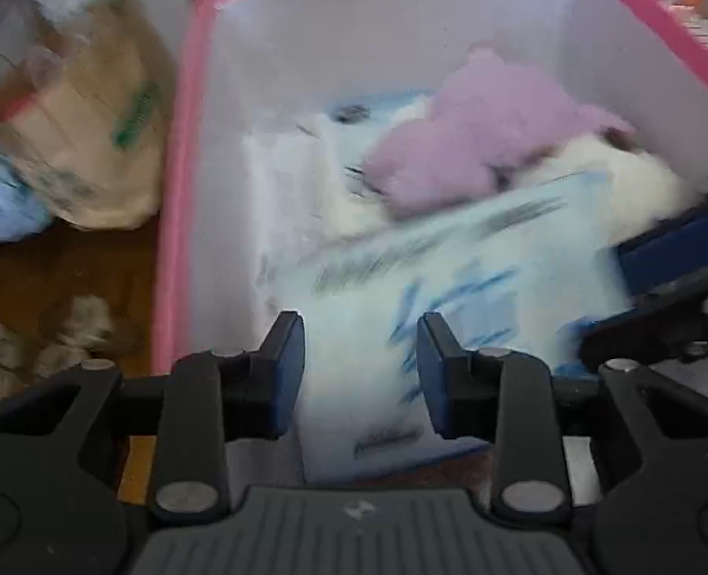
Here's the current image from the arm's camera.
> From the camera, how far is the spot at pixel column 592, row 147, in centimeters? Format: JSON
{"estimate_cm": 21.3}
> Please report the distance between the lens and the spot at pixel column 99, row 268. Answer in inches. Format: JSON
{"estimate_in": 46.2}
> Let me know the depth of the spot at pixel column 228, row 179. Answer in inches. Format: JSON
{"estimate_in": 10.1}
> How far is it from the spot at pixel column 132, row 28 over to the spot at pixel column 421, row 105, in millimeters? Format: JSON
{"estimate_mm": 1006}
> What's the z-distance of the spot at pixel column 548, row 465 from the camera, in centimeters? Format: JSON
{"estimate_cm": 7.2}
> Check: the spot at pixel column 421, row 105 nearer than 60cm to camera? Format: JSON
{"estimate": true}
